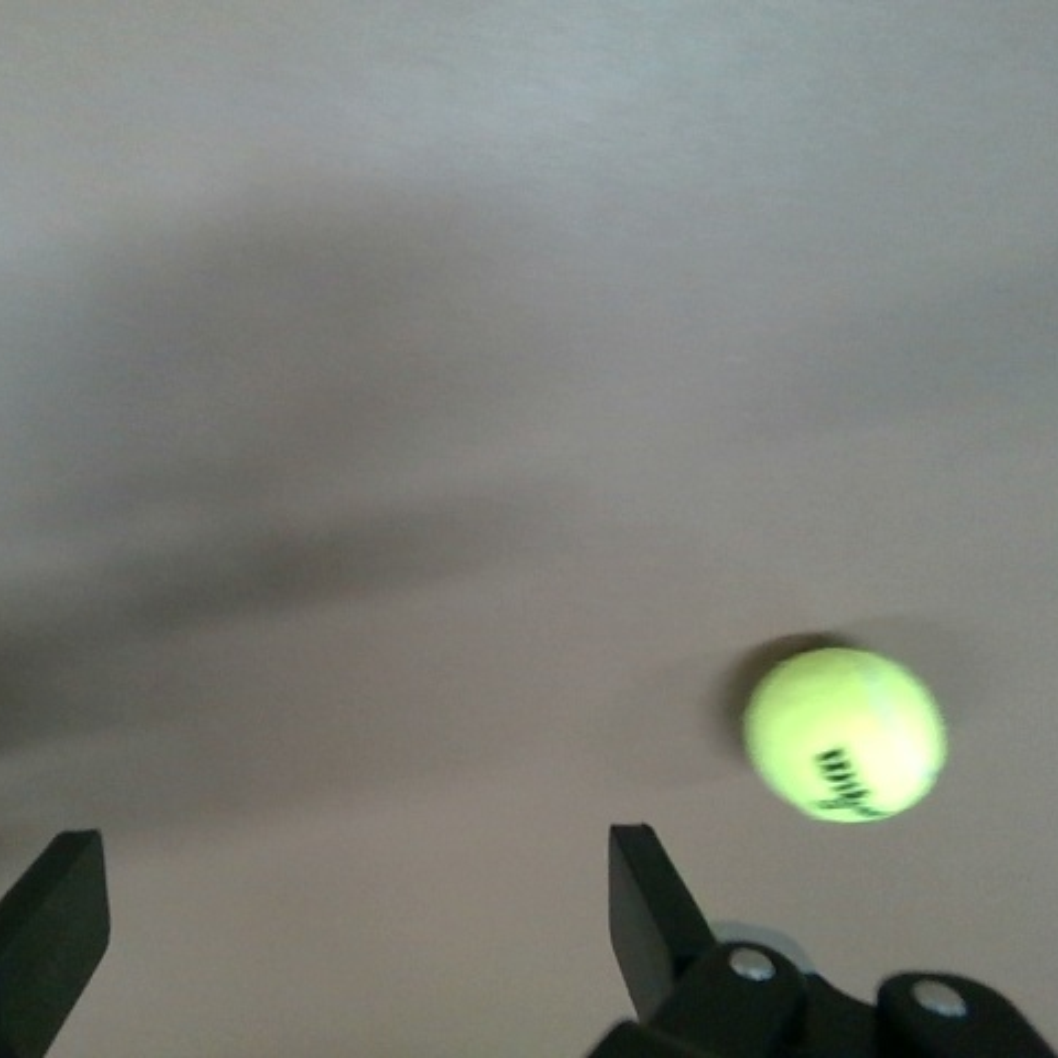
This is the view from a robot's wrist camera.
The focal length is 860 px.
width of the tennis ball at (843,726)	0.07 meters.
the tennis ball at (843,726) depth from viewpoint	0.31 meters.
